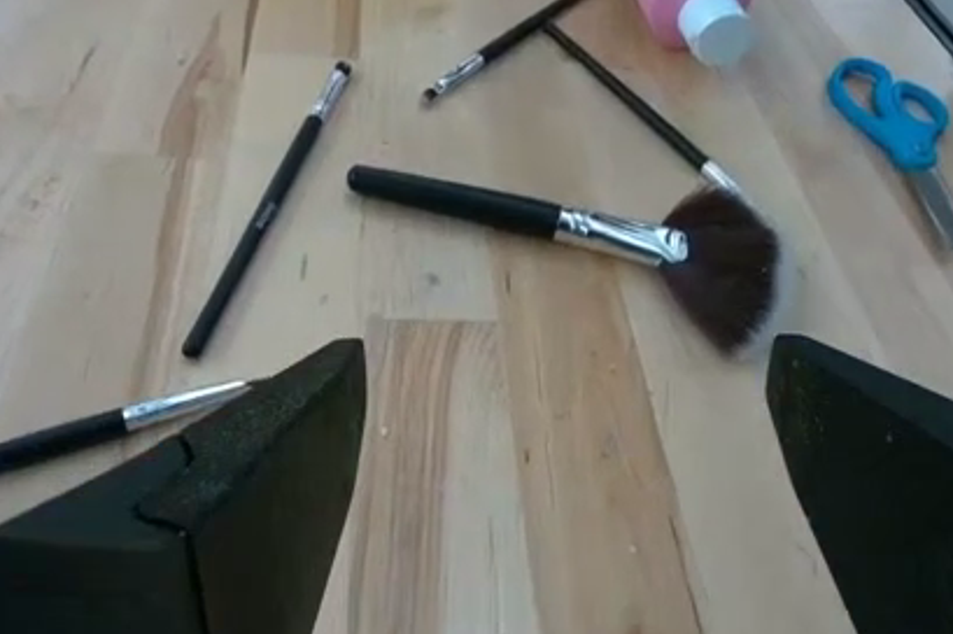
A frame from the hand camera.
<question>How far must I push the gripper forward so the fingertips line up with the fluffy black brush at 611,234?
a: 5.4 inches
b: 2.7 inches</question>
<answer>a</answer>
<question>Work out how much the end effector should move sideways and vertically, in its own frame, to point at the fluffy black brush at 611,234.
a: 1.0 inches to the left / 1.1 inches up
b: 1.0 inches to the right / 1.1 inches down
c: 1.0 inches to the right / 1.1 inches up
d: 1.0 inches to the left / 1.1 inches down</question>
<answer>b</answer>
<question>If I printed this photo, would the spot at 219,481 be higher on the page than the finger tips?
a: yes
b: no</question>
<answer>b</answer>
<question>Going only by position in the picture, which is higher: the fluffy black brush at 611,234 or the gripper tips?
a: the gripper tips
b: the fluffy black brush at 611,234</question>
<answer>b</answer>
